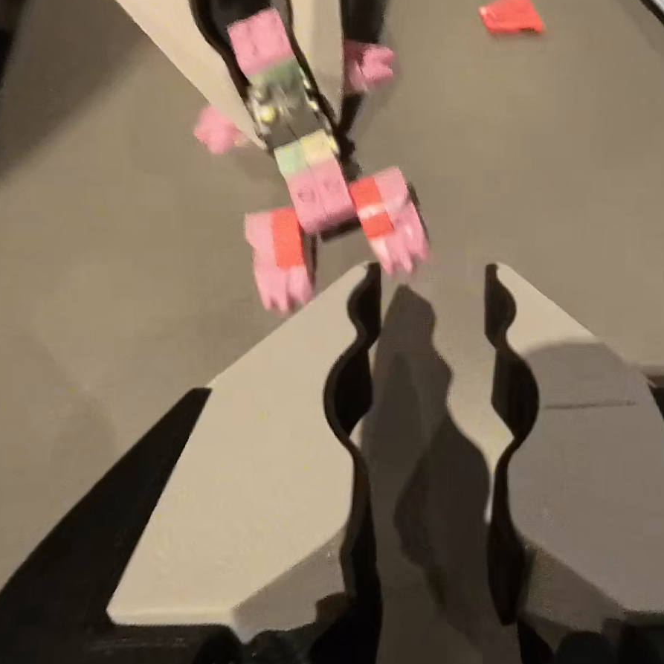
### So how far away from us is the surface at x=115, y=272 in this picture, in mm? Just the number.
209

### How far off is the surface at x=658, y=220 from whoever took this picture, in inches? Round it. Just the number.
6

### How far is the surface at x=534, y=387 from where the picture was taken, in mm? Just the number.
91

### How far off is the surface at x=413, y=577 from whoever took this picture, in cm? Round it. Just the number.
15

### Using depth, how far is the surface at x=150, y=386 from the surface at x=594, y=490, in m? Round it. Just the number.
0.15

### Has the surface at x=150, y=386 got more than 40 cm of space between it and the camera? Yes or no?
no

